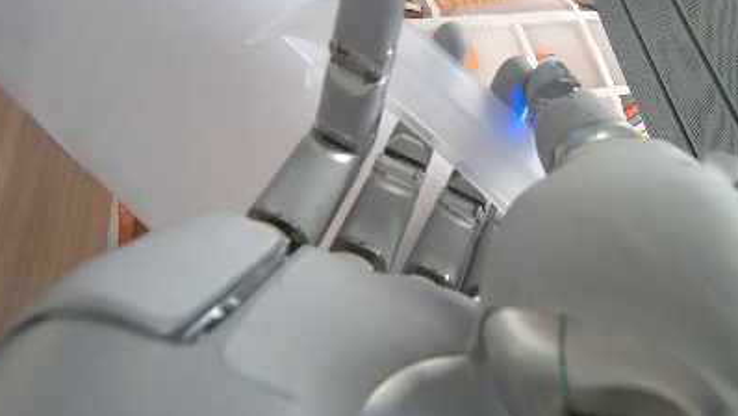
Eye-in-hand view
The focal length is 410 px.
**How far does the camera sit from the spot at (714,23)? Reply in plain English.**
Roughly 1147 mm from the viewpoint.

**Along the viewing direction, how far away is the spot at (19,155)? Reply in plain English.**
Estimated at 447 mm.

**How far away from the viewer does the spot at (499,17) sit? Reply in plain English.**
756 mm or so.

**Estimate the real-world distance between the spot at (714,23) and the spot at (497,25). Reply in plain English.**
roughly 1023 mm

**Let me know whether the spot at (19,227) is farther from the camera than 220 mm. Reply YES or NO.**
YES

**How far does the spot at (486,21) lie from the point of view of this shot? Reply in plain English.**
It's 750 mm away.

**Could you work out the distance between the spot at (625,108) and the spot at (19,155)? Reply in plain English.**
About 849 mm.

